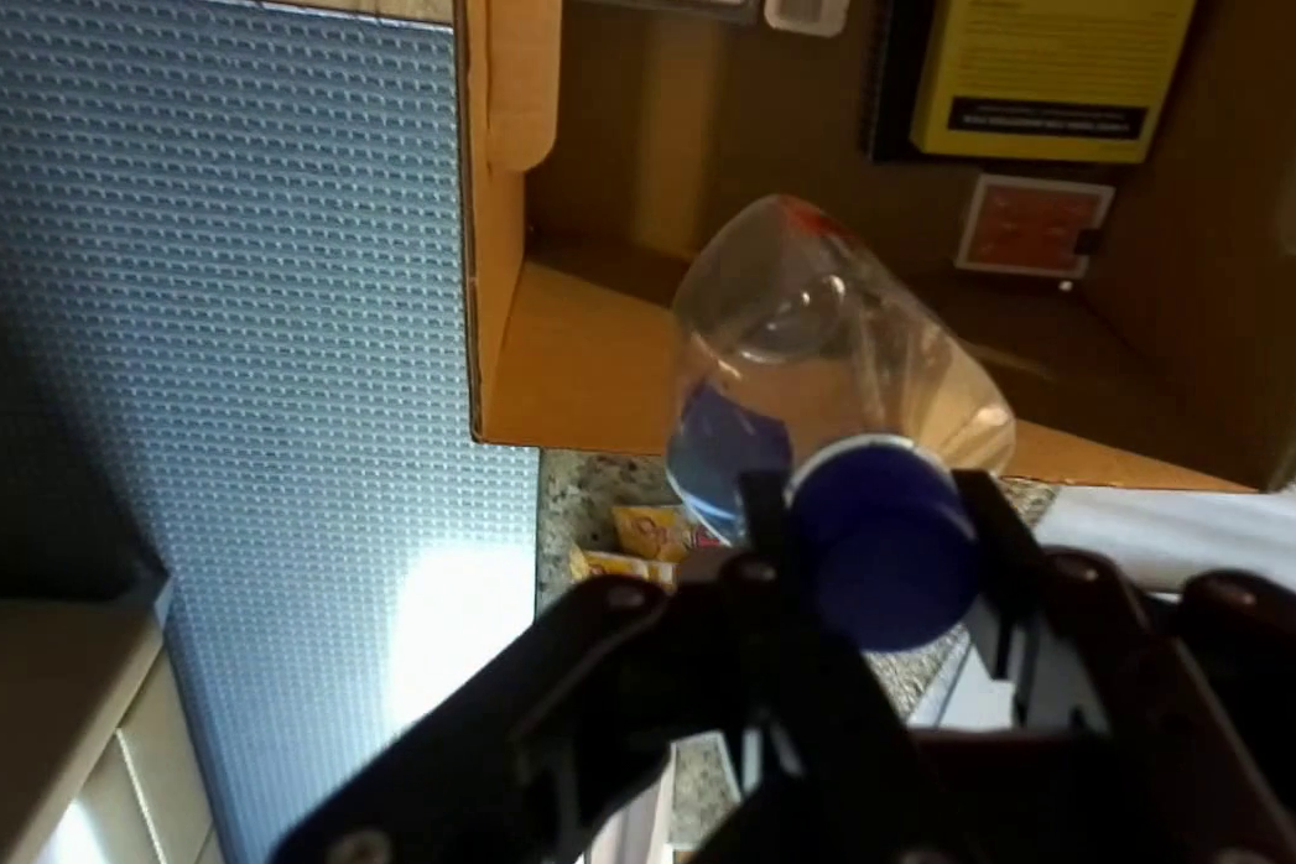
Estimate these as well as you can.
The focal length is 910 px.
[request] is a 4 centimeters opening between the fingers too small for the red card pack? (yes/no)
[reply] Yes
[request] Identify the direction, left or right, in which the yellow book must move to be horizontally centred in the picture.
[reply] Left
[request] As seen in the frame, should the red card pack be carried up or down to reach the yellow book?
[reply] Up
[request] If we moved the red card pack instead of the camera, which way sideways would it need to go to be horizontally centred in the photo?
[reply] Left
